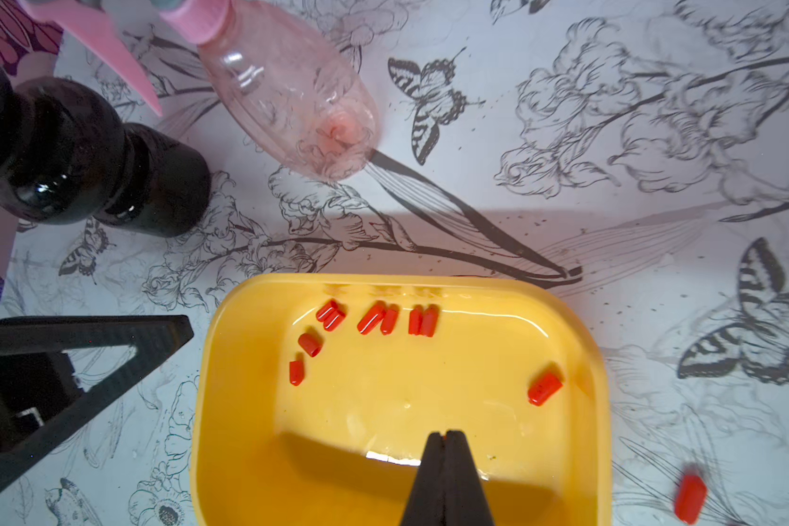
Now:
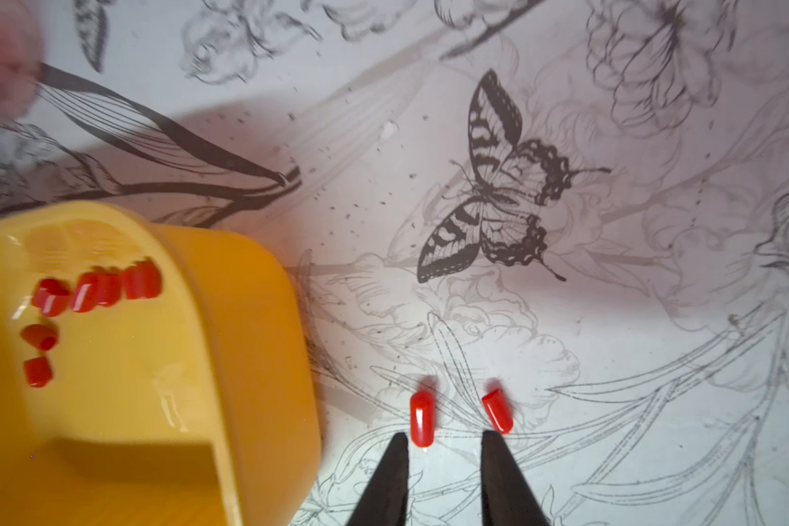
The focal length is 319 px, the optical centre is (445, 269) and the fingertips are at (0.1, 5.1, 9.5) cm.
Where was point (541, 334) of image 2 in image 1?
out of view
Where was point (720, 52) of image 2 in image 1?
out of view
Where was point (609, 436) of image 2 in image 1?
out of view
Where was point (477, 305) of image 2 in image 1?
[730, 408]
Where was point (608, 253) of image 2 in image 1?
out of view
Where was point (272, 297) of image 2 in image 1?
[586, 361]
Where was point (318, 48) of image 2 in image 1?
[616, 191]
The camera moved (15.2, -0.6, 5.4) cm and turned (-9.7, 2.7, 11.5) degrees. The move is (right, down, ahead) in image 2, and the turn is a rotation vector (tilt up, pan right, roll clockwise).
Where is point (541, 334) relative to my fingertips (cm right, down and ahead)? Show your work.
In image 1: out of view, so can't triangulate
Depth by eye ~ 14.3 cm
Right of the camera ~ 4.3 cm
Down from the camera ~ 2.7 cm
From the fingertips = (right, down, depth) - fingertips = (4.3, 2.7, 14.3) - (0.1, 5.1, 9.5) = (4.2, -2.4, 4.8) cm
Between the fingers? no
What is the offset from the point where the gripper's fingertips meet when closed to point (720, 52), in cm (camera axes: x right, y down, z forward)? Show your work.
In image 1: out of view, so can't triangulate
Depth by eye ~ 12.0 cm
Right of the camera ~ 10.4 cm
Down from the camera ~ -7.6 cm
From the fingertips = (right, down, depth) - fingertips = (10.4, -7.6, 12.0) - (0.1, 5.1, 9.5) = (10.3, -12.7, 2.5) cm
Between the fingers? no
